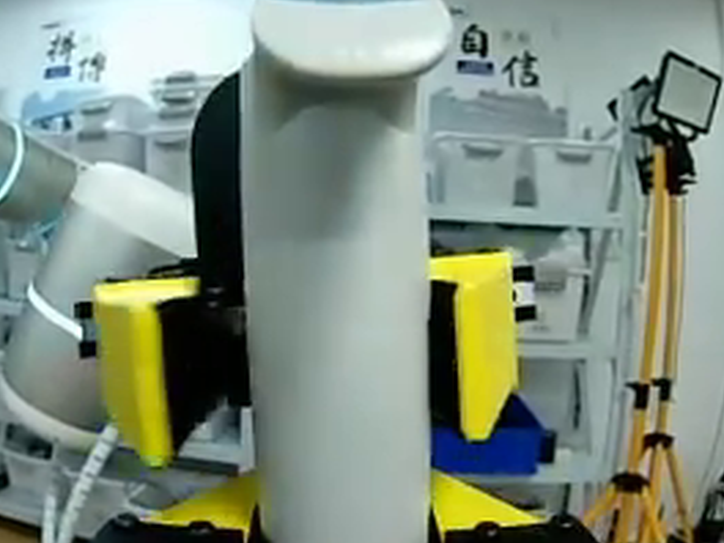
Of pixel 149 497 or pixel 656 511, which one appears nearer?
pixel 656 511

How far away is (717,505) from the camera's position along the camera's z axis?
215.0 centimetres

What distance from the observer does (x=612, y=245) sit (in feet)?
6.624

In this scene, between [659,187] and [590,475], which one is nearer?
[659,187]

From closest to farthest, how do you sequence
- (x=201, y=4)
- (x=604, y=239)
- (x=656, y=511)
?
(x=656, y=511) → (x=604, y=239) → (x=201, y=4)

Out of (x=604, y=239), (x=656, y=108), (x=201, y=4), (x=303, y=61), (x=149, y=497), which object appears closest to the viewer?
(x=303, y=61)

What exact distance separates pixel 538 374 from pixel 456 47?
4.649ft

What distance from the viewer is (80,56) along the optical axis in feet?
8.037

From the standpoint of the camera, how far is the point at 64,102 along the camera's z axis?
2.442 metres

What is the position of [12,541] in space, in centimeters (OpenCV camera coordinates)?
(-137.0, 107.4, 179.6)

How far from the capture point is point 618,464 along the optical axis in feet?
5.706

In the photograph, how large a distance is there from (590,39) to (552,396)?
5.146 ft

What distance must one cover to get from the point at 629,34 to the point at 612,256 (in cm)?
110.6

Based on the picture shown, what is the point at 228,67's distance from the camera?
94.75 inches

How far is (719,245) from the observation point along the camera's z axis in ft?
7.361

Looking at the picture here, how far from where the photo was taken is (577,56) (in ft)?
7.595

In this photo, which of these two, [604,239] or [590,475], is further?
[604,239]

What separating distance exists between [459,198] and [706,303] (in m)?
1.331

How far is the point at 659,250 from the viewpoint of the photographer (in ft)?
5.203

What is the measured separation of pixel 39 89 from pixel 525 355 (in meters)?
2.507

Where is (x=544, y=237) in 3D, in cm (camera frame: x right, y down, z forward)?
(66.6, -12.4, 204.1)

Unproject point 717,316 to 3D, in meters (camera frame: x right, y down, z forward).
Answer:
(1.586, 0.207, 2.233)

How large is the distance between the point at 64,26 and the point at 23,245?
4.207 ft
